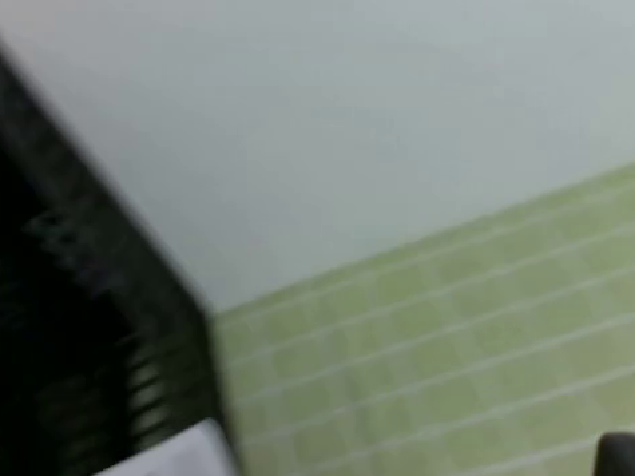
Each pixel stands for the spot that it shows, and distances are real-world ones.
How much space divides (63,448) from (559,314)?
34.5 cm

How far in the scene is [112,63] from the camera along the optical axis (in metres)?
0.508

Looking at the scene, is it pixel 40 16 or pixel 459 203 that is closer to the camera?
pixel 40 16

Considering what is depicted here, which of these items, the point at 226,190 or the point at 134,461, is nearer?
the point at 134,461

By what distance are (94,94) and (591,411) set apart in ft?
1.186

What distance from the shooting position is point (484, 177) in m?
0.616

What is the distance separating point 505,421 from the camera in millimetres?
483

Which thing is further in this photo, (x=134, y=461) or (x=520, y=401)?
(x=520, y=401)

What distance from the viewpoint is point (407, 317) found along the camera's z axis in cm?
56.8

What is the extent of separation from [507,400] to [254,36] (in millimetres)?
276

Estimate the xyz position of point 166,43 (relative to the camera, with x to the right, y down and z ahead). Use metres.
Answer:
(-0.093, -0.120, 0.507)

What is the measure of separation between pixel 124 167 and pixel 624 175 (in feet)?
1.214

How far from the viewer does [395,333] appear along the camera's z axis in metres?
0.560

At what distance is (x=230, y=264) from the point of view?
618 mm

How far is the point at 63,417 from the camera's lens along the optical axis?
22.33 inches

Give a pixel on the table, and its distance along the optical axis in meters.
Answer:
(467, 324), 0.549 meters

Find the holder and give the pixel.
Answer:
[27, 272]

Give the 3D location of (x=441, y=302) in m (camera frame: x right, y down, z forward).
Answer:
(0.088, 0.046, 0.570)

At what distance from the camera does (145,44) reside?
1.657 feet
